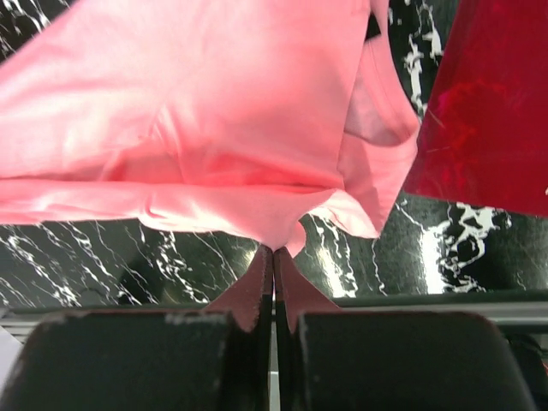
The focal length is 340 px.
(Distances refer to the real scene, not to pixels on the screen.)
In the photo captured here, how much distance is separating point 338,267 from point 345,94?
0.19m

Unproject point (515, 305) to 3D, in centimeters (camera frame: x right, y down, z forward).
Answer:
(24.8, 10.0, 34.4)

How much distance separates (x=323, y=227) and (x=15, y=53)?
0.34 meters

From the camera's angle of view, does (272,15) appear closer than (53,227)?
Yes

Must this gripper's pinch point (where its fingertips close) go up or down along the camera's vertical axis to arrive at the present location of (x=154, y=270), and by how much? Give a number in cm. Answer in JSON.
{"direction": "down", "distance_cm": 6.4}

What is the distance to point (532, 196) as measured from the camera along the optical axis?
0.876 ft

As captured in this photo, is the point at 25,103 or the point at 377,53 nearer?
the point at 377,53

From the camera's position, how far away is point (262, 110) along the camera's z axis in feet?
0.91

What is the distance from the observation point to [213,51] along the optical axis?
0.26 metres

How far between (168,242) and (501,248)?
0.36 metres

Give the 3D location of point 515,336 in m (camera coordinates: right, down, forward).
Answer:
(0.249, 0.134, 0.347)

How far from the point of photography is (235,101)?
280 mm

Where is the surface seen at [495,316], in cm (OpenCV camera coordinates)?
(23.4, 11.5, 35.6)

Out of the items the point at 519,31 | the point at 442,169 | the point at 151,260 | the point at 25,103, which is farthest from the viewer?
the point at 151,260

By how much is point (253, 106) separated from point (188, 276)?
0.26 meters

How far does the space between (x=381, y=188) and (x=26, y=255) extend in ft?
1.79

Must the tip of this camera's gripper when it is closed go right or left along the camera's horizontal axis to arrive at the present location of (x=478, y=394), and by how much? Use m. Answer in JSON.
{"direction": "right", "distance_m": 0.020}

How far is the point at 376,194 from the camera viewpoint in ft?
0.95

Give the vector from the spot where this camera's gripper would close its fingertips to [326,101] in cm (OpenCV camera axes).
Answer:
(4.0, -10.4, 11.3)

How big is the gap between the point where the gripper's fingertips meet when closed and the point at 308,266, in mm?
236

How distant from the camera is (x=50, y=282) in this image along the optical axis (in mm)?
553

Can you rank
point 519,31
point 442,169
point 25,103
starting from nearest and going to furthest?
1. point 519,31
2. point 442,169
3. point 25,103

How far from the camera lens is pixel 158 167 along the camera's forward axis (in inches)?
13.29

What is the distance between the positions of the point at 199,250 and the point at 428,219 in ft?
0.85

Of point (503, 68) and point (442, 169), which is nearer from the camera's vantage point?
point (503, 68)

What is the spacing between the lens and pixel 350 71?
24.5 cm

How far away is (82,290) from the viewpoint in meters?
0.54
